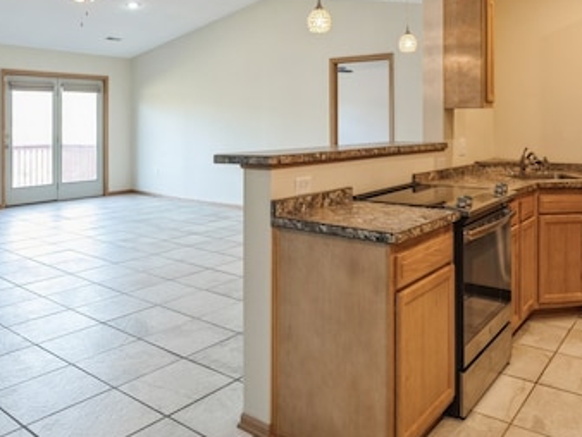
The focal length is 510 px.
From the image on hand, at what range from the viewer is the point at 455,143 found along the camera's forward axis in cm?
365

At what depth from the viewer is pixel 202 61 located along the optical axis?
806 centimetres

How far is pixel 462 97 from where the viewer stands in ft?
11.1

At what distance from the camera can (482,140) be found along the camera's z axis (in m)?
4.10

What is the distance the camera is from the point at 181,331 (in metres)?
3.47

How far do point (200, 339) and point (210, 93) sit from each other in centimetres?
549

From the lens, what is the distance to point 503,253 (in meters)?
2.72

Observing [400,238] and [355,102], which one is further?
[355,102]

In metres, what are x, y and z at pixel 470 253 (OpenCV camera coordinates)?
(0.83, 0.15, 2.34)

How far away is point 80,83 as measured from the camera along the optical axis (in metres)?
8.91

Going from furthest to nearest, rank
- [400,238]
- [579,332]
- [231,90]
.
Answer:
1. [231,90]
2. [579,332]
3. [400,238]

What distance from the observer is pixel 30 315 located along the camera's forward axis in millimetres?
3824

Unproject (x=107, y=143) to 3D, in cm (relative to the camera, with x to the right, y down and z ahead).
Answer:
(-326, -141, 940)

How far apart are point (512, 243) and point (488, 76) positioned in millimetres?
1166

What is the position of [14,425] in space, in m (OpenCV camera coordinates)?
(-1.18, 0.87, 2.49)

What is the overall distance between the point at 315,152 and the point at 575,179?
83.5 inches

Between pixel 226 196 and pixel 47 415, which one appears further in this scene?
pixel 226 196

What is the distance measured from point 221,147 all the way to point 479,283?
20.4 feet

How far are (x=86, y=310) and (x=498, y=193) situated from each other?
9.57 ft

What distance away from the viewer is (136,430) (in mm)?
2405

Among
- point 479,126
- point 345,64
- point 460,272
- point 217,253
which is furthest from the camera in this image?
point 345,64

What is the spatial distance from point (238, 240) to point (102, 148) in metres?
4.66

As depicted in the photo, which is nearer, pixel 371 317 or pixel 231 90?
pixel 371 317
